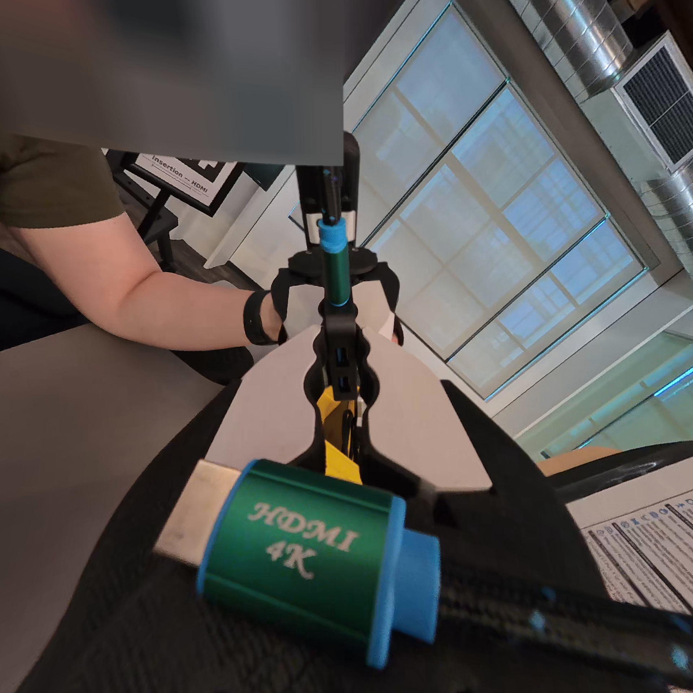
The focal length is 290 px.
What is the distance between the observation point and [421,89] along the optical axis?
2441 mm

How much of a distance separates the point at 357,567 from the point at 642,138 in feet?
9.284

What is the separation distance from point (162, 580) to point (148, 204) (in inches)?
71.12

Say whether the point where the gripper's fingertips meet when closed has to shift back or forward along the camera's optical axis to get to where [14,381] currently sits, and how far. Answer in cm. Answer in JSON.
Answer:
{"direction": "forward", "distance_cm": 11.8}

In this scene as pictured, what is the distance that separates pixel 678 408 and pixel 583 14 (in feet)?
13.572

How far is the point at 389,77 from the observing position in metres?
2.370

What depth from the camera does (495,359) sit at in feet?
10.780

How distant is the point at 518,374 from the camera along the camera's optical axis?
3.270 m

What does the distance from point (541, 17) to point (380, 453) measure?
2.853 m

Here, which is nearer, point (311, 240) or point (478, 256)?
point (311, 240)

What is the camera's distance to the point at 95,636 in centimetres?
4.3

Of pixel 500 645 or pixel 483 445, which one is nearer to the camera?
pixel 500 645

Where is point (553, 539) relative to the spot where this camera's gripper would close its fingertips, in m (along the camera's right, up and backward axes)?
(0.040, -0.043, 0.090)

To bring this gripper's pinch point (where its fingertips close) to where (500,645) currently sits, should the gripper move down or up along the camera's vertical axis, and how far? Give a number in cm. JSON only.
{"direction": "down", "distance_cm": 4.8}

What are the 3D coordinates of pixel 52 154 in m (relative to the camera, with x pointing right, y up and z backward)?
(-0.278, 0.181, -0.275)

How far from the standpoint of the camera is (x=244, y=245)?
2806mm

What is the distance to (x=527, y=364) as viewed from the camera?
3.301 meters

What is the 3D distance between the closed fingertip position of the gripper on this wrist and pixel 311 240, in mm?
139

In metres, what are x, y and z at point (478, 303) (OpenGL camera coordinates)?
(1.392, 0.453, -3.077)

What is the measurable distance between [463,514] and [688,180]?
3157 mm

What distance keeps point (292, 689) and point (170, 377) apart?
422 mm

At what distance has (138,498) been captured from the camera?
2.44 inches

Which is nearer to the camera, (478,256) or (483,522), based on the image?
(483,522)

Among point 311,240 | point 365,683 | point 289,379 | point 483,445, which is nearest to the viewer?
point 365,683

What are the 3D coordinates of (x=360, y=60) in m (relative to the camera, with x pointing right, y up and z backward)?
(0.054, 1.147, -1.164)

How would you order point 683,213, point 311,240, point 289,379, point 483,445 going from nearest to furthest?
point 483,445
point 289,379
point 311,240
point 683,213

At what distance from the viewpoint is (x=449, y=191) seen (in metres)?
2.719
